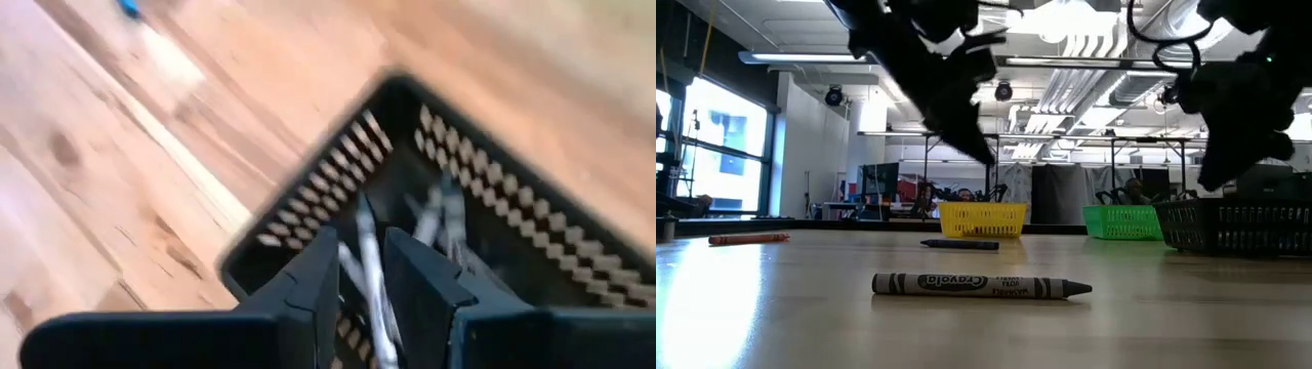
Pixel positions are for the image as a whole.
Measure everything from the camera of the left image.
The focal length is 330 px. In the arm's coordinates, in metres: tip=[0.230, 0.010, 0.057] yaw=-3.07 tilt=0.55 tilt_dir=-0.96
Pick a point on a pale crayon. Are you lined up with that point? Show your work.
Pale crayon: at (371, 277)
Where the gripper would land: (393, 233)
Error right in the image ≈ -0.008 m
Error up in the image ≈ -0.020 m
Image right, in the arm's axes = (cos(yaw), sin(yaw)) = (cos(-3.07), sin(-3.07)) = (-0.997, -0.072)
Image up, in the arm's axes = (-sin(yaw), cos(yaw)) = (0.072, -0.997)
Move = error right * image right + error up * image up = -0.008 * (-0.997, -0.072) + (-0.020) * (0.072, -0.997) = (0.007, 0.021) m
Goal = tip + move = (0.230, 0.010) + (0.007, 0.021) = (0.237, 0.031) m
Length of the move = sqrt(0.007^2 + 0.021^2) = 0.022 m
Lined up (within 0.02 m)? 0.022 >= 0.02, so no
